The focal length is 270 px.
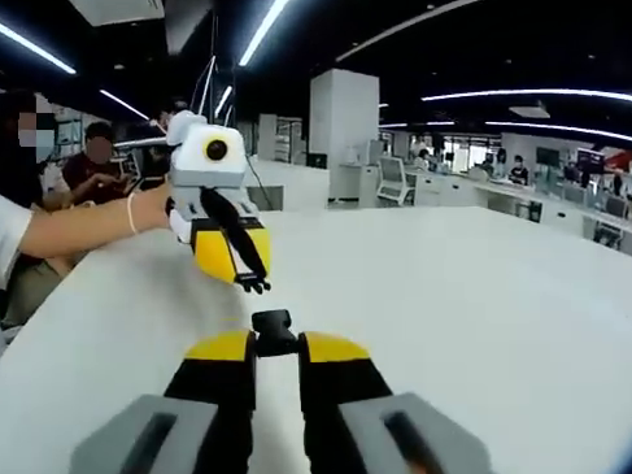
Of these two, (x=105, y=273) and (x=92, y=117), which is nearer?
(x=105, y=273)

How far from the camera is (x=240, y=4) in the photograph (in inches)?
93.79

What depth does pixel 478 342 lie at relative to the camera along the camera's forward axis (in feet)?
0.64

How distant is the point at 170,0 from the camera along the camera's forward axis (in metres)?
0.70

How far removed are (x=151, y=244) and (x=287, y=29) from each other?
4.13 metres

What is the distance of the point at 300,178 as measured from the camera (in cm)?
212.2

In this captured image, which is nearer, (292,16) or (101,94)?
(292,16)

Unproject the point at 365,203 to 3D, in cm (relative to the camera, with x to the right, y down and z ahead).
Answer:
(73.5, -49.0, 399.6)

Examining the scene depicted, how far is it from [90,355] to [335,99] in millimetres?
5005

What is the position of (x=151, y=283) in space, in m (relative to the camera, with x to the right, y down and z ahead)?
(-0.172, 0.053, 0.249)

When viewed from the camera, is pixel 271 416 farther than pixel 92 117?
No

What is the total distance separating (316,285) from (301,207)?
190.0cm

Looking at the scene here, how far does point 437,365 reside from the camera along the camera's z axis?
0.17 m

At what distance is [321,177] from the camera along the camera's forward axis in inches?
85.24

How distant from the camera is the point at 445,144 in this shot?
5.12 meters

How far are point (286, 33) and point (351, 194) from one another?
2.90 metres

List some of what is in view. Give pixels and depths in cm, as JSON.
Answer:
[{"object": "white table", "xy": [489, 320], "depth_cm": 22.6}]

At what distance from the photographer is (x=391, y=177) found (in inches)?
128.05
